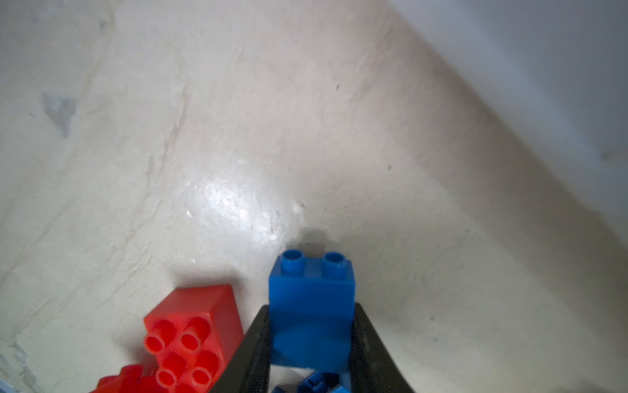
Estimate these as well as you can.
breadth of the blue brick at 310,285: 31mm.
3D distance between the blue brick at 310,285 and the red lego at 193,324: 54mm.
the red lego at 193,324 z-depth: 92mm.
